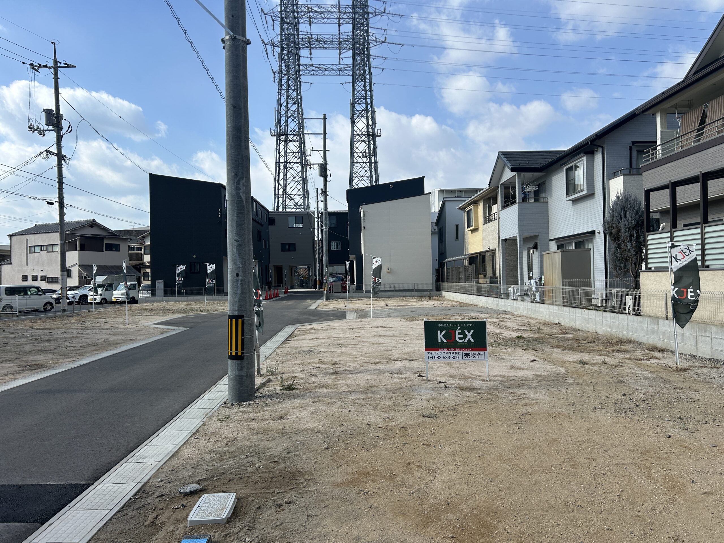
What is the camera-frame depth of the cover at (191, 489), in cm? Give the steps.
Edges: (178, 491), (202, 486)
True size across the line of sight ≈ 18.8 cm
Size in pixels = √((202 - 178)² + (491 - 486)²) = 25 px
Focal length ≈ 540 px
Depth = focal length · true size / size in pixels = 540 · 18.8 / 25 = 406.1 cm
